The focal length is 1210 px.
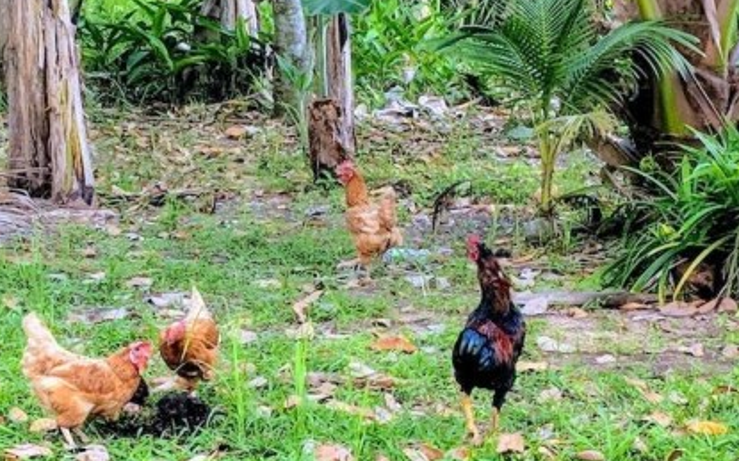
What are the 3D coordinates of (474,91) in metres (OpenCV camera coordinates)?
(0.94, -1.24, 10.93)

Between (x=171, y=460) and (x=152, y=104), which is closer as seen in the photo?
(x=171, y=460)

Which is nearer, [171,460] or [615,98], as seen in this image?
[171,460]

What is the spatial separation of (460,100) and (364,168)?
292cm

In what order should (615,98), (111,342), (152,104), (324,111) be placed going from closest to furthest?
(111,342)
(615,98)
(324,111)
(152,104)

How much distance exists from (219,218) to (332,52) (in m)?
1.65

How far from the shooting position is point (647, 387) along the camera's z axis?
13.4 feet

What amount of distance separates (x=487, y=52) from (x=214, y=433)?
2.96 m

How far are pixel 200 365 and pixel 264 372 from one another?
0.43 metres

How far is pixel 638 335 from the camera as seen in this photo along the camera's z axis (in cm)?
474

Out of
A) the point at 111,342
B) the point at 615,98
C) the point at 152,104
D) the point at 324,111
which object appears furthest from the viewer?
the point at 152,104

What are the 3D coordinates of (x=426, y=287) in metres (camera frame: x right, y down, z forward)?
(0.25, 0.25, 5.39)

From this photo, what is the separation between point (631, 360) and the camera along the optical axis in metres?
4.43

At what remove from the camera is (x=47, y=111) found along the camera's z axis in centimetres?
654

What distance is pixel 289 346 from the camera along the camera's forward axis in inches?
174

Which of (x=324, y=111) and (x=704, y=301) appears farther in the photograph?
(x=324, y=111)

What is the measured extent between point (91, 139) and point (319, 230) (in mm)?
2903

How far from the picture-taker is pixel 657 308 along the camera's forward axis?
5080mm

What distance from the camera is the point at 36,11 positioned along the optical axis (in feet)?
20.9

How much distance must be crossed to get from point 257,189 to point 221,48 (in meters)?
2.88

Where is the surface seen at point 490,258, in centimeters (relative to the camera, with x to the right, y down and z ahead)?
(34, 8, 343)

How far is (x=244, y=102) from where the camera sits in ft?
32.1

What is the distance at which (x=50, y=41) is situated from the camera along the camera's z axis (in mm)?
6421
